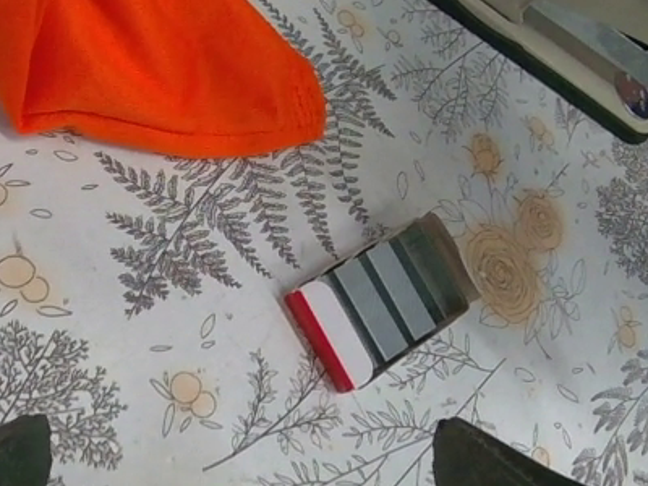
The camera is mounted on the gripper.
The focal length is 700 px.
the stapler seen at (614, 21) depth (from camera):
312 millimetres
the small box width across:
39 millimetres
